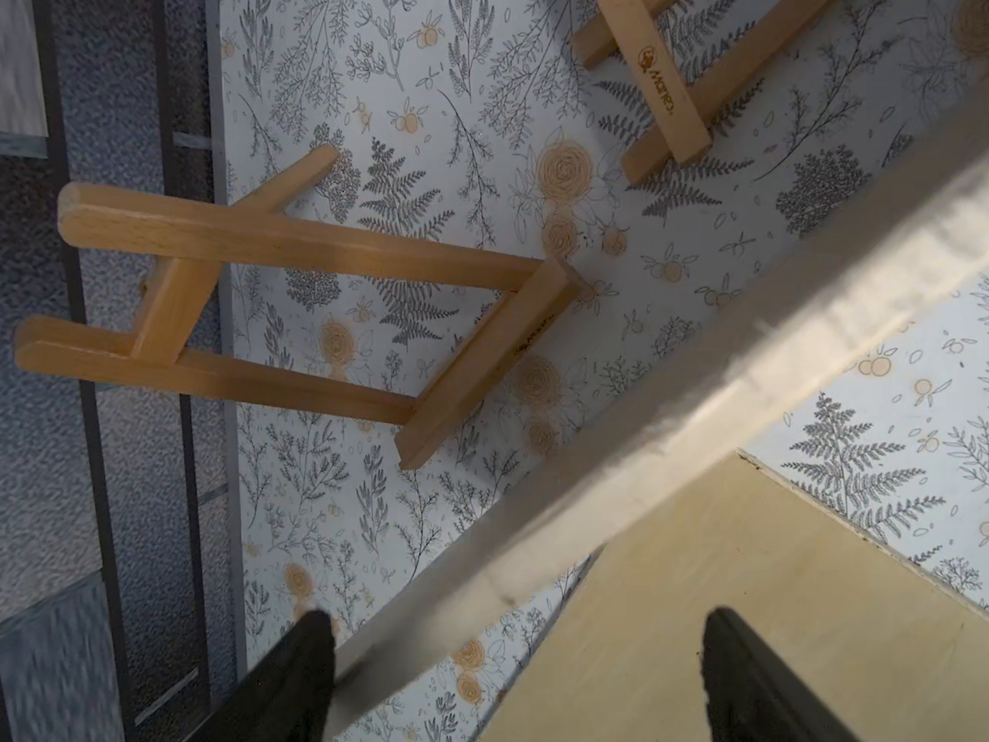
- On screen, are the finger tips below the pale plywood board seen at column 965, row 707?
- no
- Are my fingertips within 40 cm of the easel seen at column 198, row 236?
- yes
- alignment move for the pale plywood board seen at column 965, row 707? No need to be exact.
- right 28 cm, then down 25 cm
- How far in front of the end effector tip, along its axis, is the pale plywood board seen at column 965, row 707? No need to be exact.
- 13 cm
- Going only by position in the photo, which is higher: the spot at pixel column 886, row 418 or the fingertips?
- the spot at pixel column 886, row 418
